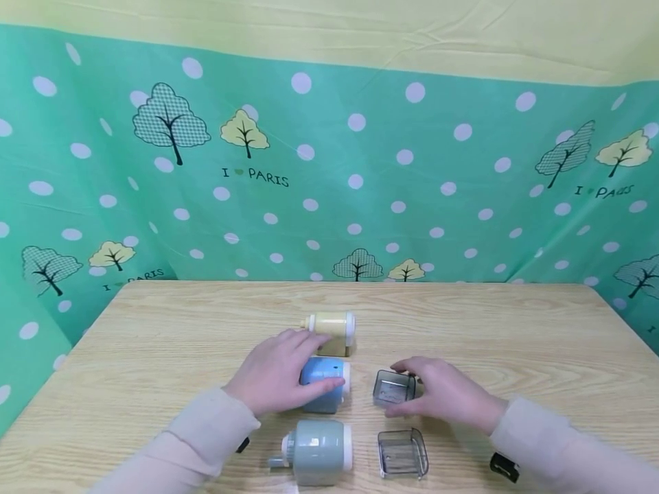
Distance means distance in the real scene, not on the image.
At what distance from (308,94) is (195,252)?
39.4 cm

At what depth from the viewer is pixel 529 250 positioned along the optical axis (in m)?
0.63

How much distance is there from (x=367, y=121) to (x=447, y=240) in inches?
11.54

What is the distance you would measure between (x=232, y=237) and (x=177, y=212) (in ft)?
0.34

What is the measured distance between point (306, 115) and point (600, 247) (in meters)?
0.62

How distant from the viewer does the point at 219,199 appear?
563 millimetres

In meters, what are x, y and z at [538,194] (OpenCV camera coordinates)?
(0.361, -0.100, 0.542)

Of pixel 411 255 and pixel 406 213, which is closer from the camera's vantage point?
pixel 406 213

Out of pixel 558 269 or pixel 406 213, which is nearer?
pixel 406 213

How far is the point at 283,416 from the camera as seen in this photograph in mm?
448

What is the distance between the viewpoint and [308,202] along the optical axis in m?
0.55

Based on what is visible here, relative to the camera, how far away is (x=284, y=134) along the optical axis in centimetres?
47.9

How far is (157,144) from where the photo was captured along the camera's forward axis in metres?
0.50

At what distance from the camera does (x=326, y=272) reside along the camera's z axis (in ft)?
2.20

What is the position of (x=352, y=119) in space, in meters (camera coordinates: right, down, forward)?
(0.033, -0.207, 0.468)

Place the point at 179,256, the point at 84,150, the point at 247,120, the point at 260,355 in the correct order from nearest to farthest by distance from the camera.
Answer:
the point at 260,355
the point at 247,120
the point at 84,150
the point at 179,256

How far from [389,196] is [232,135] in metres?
0.27

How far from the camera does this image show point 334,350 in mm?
520

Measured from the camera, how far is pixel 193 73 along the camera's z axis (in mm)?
447

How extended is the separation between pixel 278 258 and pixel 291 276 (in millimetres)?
60

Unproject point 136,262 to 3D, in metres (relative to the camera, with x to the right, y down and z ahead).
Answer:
(-0.401, 0.035, 0.679)

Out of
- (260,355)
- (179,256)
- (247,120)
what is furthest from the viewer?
(179,256)

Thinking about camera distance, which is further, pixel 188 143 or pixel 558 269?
pixel 558 269
